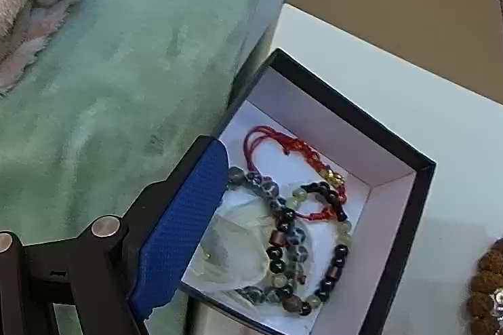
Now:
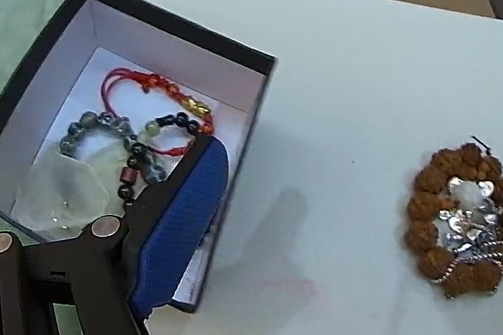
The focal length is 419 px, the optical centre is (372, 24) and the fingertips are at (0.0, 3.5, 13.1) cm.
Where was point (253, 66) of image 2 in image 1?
[408, 161]
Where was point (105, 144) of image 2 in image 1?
[245, 199]
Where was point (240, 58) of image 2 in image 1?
[394, 149]
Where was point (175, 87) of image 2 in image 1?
[317, 156]
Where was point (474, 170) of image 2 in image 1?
out of view
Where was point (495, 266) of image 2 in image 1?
out of view
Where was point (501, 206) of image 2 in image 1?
out of view
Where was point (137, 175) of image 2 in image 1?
[285, 238]
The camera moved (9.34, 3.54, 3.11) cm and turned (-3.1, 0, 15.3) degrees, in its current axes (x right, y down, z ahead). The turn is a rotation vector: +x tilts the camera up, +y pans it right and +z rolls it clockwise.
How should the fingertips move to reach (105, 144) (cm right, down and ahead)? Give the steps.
Match in image 1: (245, 199)
Lens distortion: too large to triangulate
Depth by eye ≈ 17.3 cm
Right of the camera ≈ -13.4 cm
Down from the camera ≈ 6.0 cm
From the fingertips = (right, down, depth) - fingertips = (-13.4, 6.0, 17.3) - (0.0, 3.5, 13.1) = (-13.4, 2.5, 4.2) cm
Between the fingers? no
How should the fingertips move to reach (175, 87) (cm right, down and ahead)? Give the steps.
Match in image 1: (317, 156)
Lens distortion: too large to triangulate
Depth by eye ≈ 20.6 cm
Right of the camera ≈ -10.6 cm
Down from the camera ≈ 3.4 cm
From the fingertips = (right, down, depth) - fingertips = (-10.6, 3.4, 20.6) - (0.0, 3.5, 13.1) = (-10.6, -0.1, 7.5) cm
Between the fingers? no
